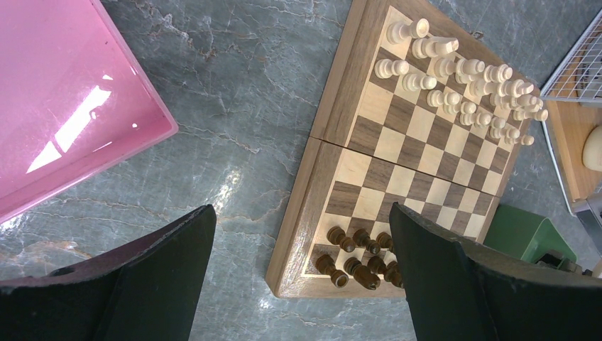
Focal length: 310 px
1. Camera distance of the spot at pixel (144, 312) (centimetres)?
8.2 cm or so.
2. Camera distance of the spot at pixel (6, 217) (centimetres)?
13.1 cm or so.
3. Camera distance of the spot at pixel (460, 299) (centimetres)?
8.3 cm or so.
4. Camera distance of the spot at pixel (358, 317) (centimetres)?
36.2 cm or so.
